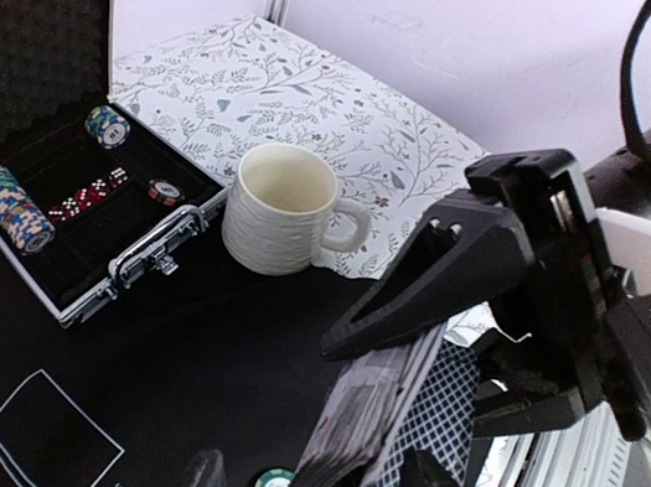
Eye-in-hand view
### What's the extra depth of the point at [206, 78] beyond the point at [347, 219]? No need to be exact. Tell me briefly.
98 millimetres, approximately.

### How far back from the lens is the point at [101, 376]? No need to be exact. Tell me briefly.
Depth: 286 millimetres.

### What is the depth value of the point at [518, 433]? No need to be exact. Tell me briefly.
131 millimetres or so.

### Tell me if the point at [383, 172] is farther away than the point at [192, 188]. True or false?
true

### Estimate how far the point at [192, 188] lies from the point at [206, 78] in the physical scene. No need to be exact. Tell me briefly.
Somewhere around 247 millimetres.

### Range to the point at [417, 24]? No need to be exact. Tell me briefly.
Somewhere near 652 millimetres.

